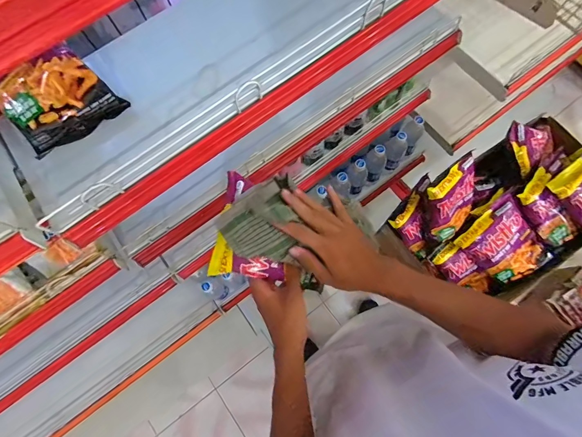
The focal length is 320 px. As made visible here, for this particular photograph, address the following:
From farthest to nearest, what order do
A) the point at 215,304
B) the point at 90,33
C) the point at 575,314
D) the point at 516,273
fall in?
the point at 575,314 > the point at 215,304 > the point at 516,273 > the point at 90,33

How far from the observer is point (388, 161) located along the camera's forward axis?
1.011 metres

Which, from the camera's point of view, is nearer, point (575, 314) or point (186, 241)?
point (186, 241)

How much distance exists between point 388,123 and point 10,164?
84.1 cm

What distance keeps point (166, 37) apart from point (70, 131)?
23.8cm

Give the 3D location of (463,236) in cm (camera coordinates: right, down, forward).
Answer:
(38.0, 3.9, 70.4)

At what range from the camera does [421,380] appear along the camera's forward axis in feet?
1.169

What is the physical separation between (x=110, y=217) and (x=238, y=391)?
122.9 cm

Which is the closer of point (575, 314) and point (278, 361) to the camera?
point (278, 361)

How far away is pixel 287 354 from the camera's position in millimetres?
432

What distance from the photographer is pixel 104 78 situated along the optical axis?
52.0 centimetres

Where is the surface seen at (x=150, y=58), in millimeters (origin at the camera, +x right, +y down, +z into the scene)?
(-240, -272, 544)

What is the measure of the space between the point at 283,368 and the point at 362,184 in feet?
2.374

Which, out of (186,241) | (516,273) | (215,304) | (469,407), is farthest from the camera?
(215,304)

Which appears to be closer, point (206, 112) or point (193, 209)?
point (206, 112)

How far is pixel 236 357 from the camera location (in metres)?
1.464

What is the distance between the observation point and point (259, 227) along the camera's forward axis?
0.428 meters

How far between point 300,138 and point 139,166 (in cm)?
35.7

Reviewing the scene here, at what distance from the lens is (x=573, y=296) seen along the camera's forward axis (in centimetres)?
121.9

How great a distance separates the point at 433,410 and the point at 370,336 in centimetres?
26.4

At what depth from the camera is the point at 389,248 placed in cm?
78.5

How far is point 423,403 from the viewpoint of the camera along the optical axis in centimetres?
31.4

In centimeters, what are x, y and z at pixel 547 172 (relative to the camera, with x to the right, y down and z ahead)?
(57.3, -10.3, 71.3)
